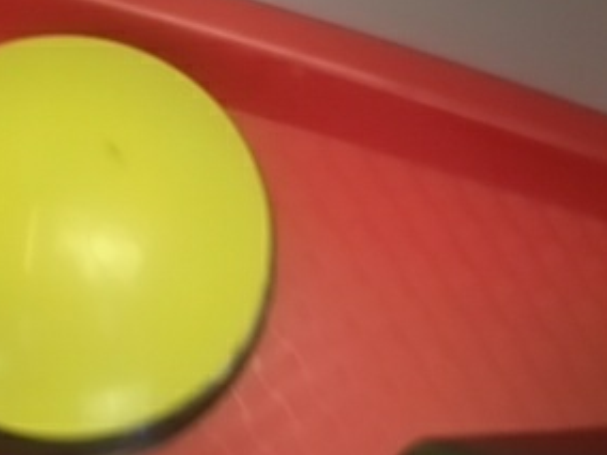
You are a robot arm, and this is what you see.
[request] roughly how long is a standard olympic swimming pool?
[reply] an olympic swimming pool is 50 metres long.
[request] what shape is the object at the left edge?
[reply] round
[request] distance from camera to point (526, 43) (millimetres)? Digits only.
[reply] 166
[request] depth from camera for point (201, 107)
Report lengths in millimetres. Digits only.
[reply] 126
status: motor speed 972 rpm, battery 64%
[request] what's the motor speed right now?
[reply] the motor speed is 972 rpm.
[request] Is point (415, 319) less than 300 millimetres away from where the picture was taken?
[reply] Yes
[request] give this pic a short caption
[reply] yellow disc in a red tray
[request] Can you tell how far the spot located at (63, 231) is from the camera (millimetres)? Digits only.
[reply] 108
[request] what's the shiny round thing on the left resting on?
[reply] a red tray-like surface
